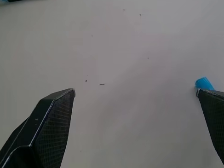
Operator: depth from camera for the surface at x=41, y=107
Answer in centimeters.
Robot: approx. 7.2 cm
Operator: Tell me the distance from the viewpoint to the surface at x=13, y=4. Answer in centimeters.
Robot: approx. 33.8 cm
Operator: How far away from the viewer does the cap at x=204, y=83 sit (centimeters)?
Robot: approx. 16.7 cm
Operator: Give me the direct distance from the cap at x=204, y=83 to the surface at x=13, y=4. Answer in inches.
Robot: approx. 14.0 in
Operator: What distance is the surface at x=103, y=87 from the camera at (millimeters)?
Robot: approx. 189 mm
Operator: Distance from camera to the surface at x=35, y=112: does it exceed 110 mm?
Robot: no
